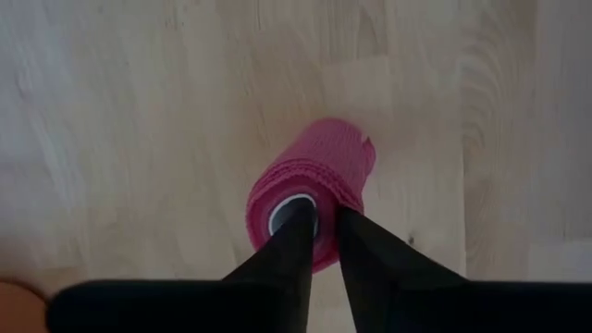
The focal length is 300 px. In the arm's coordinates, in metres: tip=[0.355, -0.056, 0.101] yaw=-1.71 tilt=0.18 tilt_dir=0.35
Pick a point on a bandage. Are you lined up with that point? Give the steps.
Bandage: pixel (310, 192)
Going straight down, the gripper lands at: (325, 221)
Offset right in the picture ≈ -0.006 m
Offset up in the picture ≈ 0.012 m
Picture right, in the arm's axes = (cos(yaw), sin(yaw)) = (cos(-1.71), sin(-1.71)) = (-0.139, -0.990)
Picture up, in the arm's axes = (-sin(yaw), cos(yaw)) = (0.990, -0.139)
Move = offset right · picture right + offset up · picture up = -0.006 · (-0.139, -0.990) + 0.012 · (0.990, -0.139) = (0.013, 0.004) m
Target = tip + move = (0.355, -0.056) + (0.013, 0.004) = (0.368, -0.052) m
Length of the move = √(0.013² + 0.004²) = 0.014 m
Lined up (within 0.02 m)? 0.014 < 0.02, so yes
